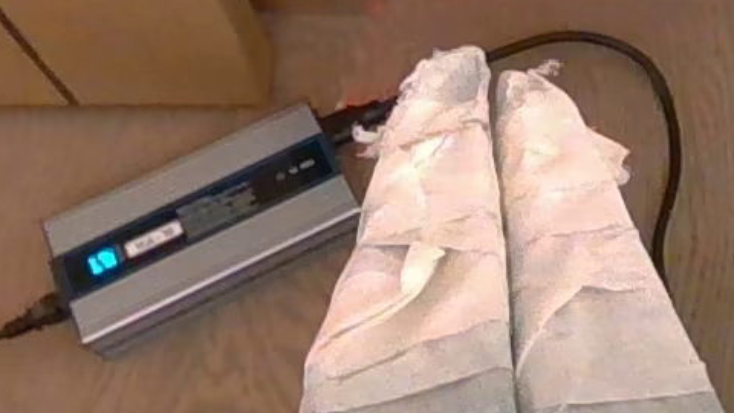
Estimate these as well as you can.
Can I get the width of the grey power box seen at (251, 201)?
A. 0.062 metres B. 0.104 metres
B. 0.104 metres
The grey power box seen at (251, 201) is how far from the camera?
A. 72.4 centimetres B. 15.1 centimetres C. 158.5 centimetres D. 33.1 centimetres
A. 72.4 centimetres
